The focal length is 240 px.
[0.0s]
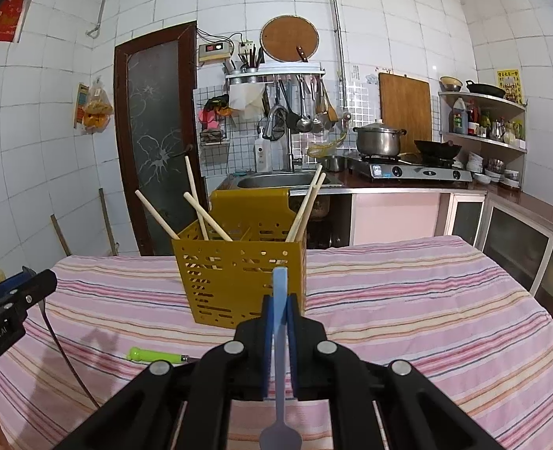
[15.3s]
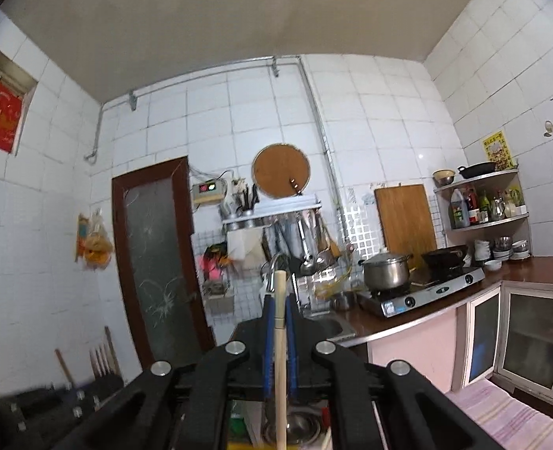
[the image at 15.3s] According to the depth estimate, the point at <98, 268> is 56.1 inches from the camera.
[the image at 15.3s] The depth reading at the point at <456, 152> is 62.8 inches.
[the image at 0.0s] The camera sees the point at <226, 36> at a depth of 46.5 inches.
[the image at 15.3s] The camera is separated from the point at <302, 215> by 56.9 inches.
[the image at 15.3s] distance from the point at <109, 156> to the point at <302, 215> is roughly 61.1 inches
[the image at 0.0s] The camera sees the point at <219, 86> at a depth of 51.7 inches.
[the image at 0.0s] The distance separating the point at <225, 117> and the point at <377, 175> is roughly 37.7 inches.
